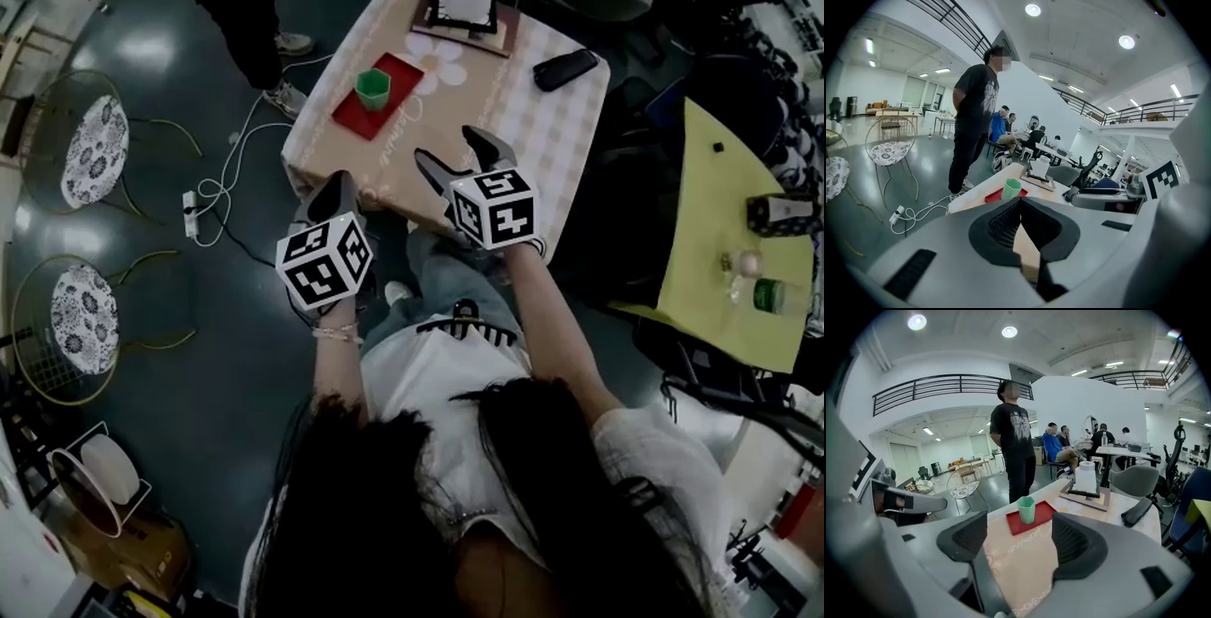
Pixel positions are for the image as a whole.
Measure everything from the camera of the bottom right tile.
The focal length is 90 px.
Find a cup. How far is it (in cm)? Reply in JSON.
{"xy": [1026, 509], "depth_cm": 28.4}
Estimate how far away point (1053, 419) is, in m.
3.078
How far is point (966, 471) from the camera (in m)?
2.159
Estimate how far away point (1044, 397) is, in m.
2.985
